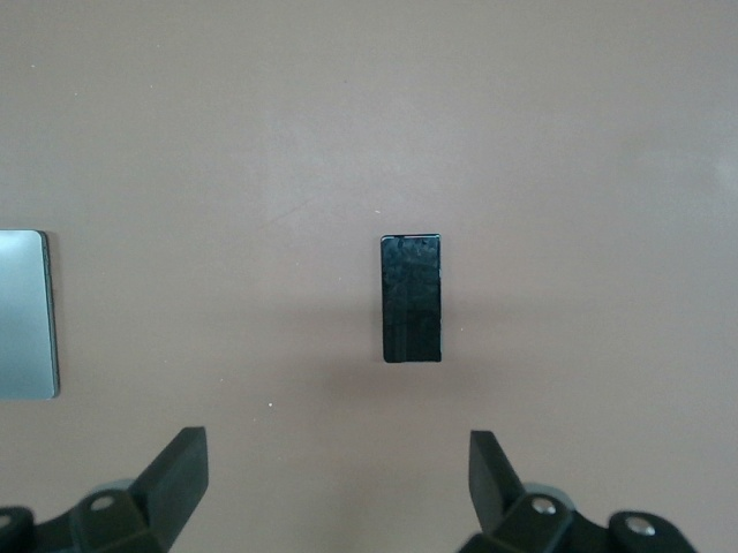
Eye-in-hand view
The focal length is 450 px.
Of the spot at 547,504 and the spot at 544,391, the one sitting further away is the spot at 544,391.
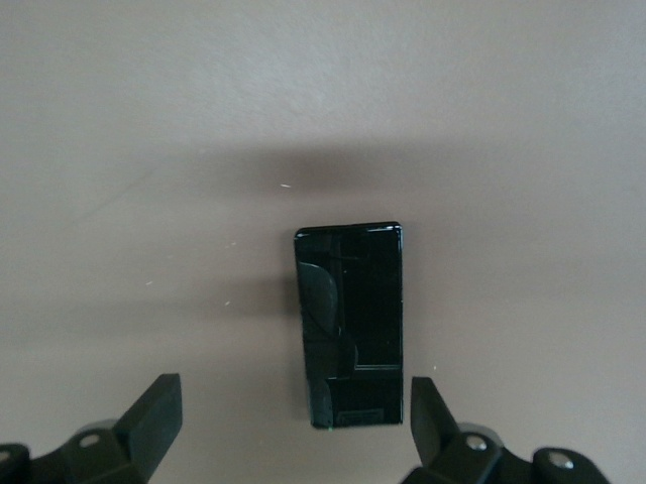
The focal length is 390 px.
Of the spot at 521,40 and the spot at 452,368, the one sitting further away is the spot at 452,368.
